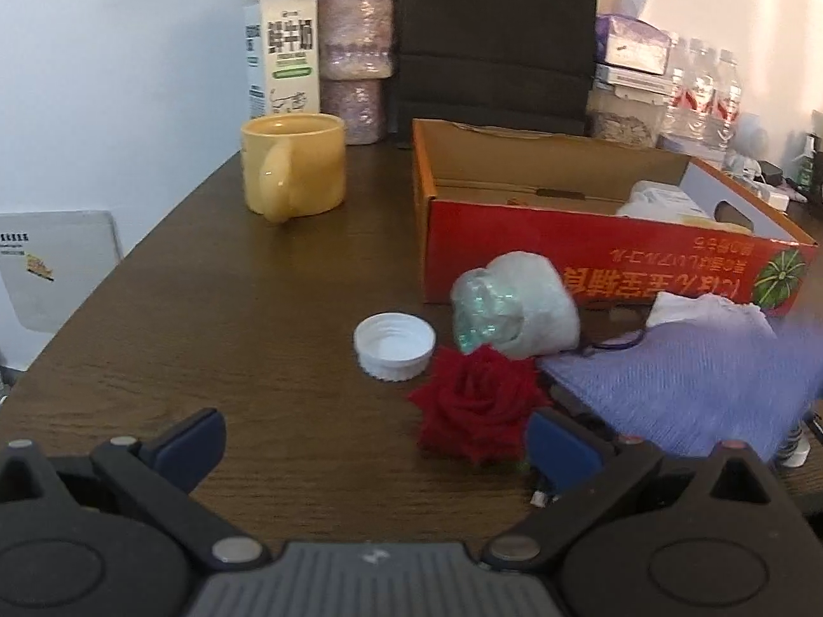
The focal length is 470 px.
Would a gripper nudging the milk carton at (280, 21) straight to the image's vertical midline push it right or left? right
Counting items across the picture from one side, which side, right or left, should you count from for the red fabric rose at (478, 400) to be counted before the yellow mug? right
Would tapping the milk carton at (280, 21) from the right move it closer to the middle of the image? no
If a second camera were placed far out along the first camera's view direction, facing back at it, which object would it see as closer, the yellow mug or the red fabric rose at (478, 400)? the yellow mug
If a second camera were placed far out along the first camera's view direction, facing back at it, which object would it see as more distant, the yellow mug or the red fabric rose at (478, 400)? the red fabric rose
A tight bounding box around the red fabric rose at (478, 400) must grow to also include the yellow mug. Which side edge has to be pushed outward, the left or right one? left
